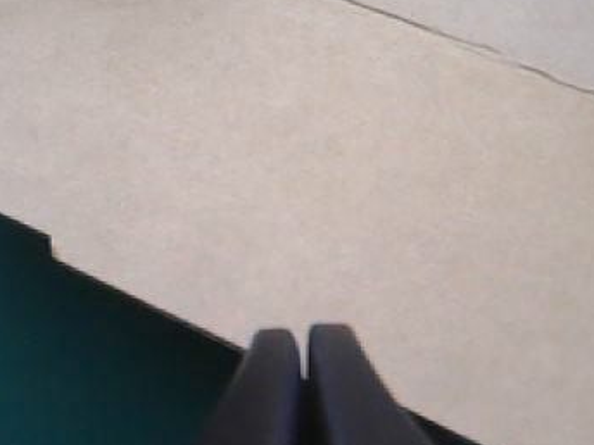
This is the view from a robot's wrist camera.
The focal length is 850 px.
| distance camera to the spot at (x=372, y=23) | 0.208m |
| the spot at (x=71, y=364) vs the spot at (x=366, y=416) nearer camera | the spot at (x=366, y=416) |
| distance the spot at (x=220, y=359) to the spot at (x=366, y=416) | 0.113m |
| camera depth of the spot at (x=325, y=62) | 0.200m |
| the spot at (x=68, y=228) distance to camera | 0.165m |
